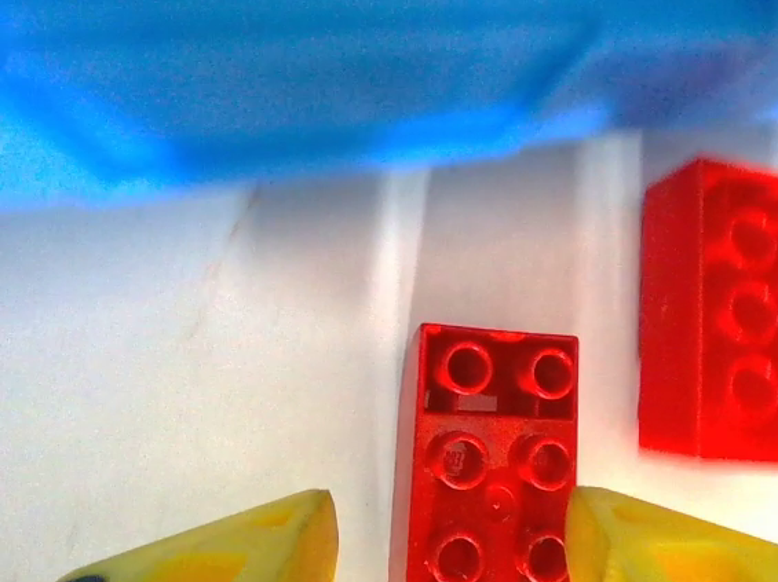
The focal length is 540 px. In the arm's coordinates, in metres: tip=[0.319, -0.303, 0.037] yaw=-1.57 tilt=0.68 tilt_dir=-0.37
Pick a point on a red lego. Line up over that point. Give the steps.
Red lego: at (489, 454)
Where the gripper would land: (444, 513)
Error right in the picture ≈ 0.008 m
Error up in the picture ≈ 0.010 m
Picture right, in the arm's axes = (cos(yaw), sin(yaw)) = (cos(-1.57), sin(-1.57)) = (0.001, -1.000)
Picture up, in the arm's axes = (-sin(yaw), cos(yaw)) = (1.000, 0.001)
Move = error right × picture right + error up × picture up = 0.008 × (0.001, -1.000) + 0.010 × (1.000, 0.001) = (0.010, -0.008) m
Target = tip + move = (0.319, -0.303) + (0.010, -0.008) = (0.329, -0.311) m
Length of the move = √(0.010² + (-0.008)²) = 0.013 m
Lined up before the move (within 0.02 m)? 0.013 < 0.02, so yes
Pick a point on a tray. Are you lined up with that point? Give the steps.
Tray: at (413, 81)
Where the gripper would land: (444, 513)
Error right in the picture ≈ -0.013 m
Error up in the picture ≈ 0.062 m
Picture right, in the arm's axes = (cos(yaw), sin(yaw)) = (cos(-1.57), sin(-1.57)) = (0.001, -1.000)
Picture up, in the arm's axes = (-sin(yaw), cos(yaw)) = (1.000, 0.001)
Move = error right × picture right + error up × picture up = -0.013 × (0.001, -1.000) + 0.062 × (1.000, 0.001) = (0.062, 0.013) m
Target = tip + move = (0.319, -0.303) + (0.062, 0.013) = (0.381, -0.290) m
Length of the move = √(0.062² + 0.013²) = 0.063 m
Lined up (within 0.02 m)? 0.063 ≥ 0.02, so no
